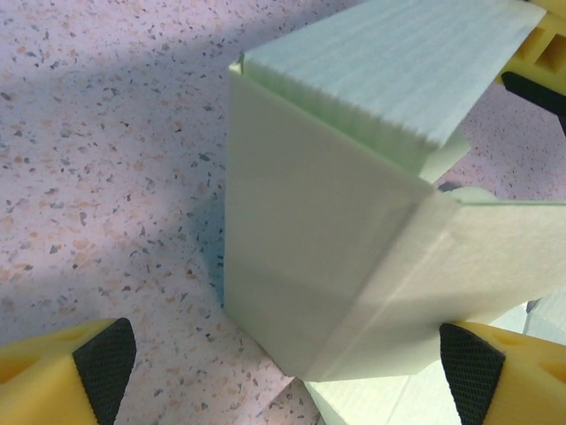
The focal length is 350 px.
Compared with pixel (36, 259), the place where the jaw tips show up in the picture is lower.
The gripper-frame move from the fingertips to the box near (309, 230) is 0.4 cm right, 3.7 cm up and 0.5 cm back.
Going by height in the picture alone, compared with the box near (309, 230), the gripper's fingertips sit lower.
